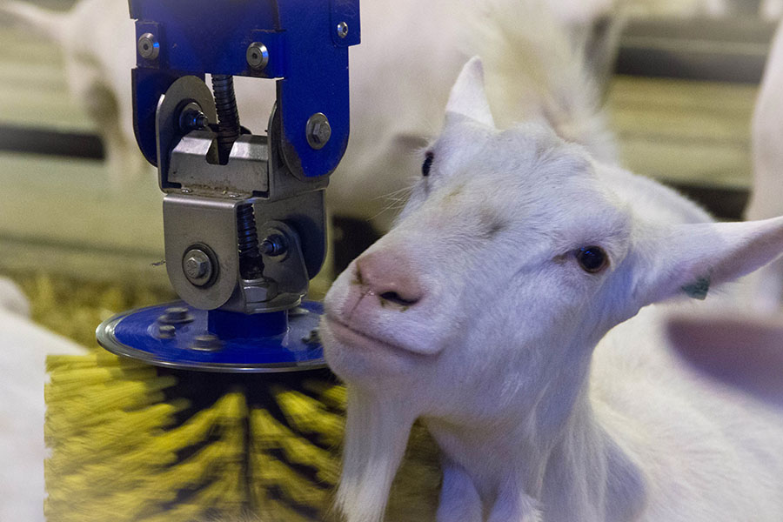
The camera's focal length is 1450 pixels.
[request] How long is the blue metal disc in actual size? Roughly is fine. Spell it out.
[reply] eighteen centimetres
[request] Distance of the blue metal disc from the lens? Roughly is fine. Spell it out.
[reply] one hundred eighteen centimetres
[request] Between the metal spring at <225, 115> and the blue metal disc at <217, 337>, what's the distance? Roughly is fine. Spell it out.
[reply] eighteen centimetres
